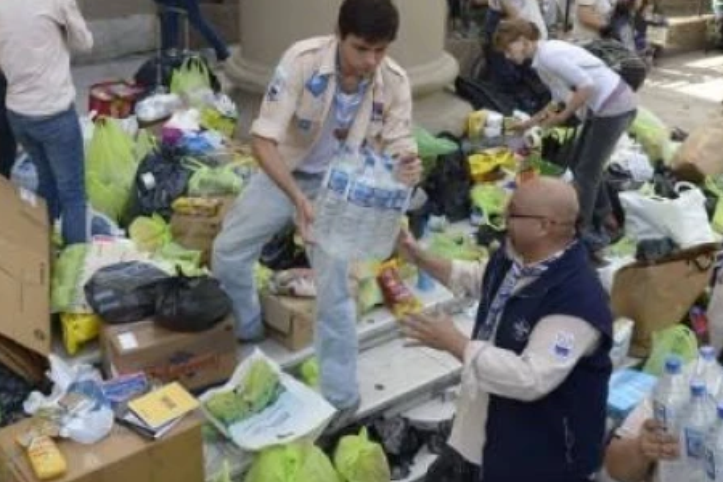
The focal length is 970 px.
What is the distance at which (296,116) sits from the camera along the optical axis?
3.88 m

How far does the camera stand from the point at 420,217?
603 cm

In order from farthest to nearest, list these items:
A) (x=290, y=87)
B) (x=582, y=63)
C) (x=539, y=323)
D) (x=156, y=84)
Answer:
(x=156, y=84)
(x=582, y=63)
(x=290, y=87)
(x=539, y=323)

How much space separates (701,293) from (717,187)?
2086 millimetres

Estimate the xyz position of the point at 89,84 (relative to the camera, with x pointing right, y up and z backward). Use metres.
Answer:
(-2.43, 1.40, -8.72)

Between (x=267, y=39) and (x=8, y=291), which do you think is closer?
(x=8, y=291)

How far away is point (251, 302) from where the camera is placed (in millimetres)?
4535

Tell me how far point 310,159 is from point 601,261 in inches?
101

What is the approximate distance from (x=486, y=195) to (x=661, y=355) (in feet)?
5.95

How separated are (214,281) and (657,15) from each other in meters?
10.4

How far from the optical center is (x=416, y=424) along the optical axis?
170 inches

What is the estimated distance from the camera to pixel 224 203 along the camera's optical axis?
5371mm

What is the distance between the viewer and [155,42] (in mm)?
10052

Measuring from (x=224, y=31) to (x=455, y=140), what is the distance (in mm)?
4455

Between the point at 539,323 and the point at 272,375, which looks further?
the point at 272,375

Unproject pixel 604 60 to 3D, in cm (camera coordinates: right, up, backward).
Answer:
(168, 124, -657)

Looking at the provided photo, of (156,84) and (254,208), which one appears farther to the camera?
(156,84)

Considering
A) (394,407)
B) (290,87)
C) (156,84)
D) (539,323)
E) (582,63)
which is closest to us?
(539,323)

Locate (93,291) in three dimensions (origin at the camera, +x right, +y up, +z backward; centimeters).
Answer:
(-119, -22, -438)

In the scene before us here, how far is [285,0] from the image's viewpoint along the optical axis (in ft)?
20.5

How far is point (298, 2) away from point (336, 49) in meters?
2.59

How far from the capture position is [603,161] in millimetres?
5786

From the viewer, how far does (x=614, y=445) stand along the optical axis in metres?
2.56
